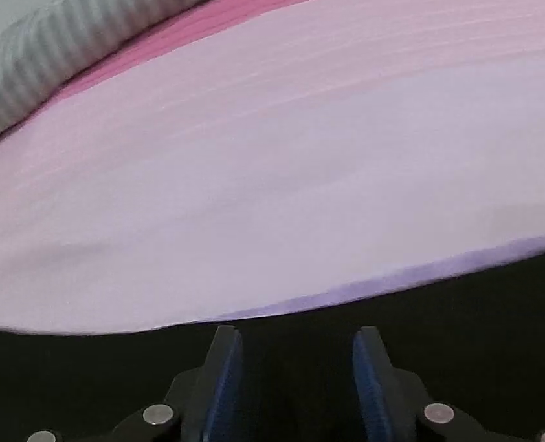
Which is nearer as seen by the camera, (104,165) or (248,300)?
(248,300)

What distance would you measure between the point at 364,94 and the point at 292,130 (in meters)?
0.044

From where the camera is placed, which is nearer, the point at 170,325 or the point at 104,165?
the point at 170,325

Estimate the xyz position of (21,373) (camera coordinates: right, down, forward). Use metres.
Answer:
(-0.142, 0.083, 0.179)

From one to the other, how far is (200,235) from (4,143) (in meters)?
0.283

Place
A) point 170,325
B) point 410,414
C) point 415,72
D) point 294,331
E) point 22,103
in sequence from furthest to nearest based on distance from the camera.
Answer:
point 22,103, point 415,72, point 170,325, point 294,331, point 410,414

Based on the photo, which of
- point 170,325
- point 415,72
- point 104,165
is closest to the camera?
point 170,325

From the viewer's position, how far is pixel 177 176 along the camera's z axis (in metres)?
0.218

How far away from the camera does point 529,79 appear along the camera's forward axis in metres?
0.179

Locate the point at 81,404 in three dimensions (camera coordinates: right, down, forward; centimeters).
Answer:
(-9.2, 8.5, 16.0)

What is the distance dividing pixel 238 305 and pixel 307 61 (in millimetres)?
154

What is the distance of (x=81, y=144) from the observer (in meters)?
0.270

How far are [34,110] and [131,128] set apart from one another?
0.166m

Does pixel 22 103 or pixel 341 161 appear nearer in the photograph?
pixel 341 161

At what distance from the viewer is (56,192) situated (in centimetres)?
25.2

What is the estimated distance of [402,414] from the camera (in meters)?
0.074

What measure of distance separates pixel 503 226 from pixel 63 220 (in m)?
0.247

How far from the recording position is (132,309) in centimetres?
18.3

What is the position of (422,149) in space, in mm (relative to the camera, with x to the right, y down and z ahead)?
(70, -34, 178)

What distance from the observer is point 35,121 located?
32.1cm

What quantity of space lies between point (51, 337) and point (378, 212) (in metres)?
0.180

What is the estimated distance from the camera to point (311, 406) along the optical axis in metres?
0.130

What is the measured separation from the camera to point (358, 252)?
0.533 feet
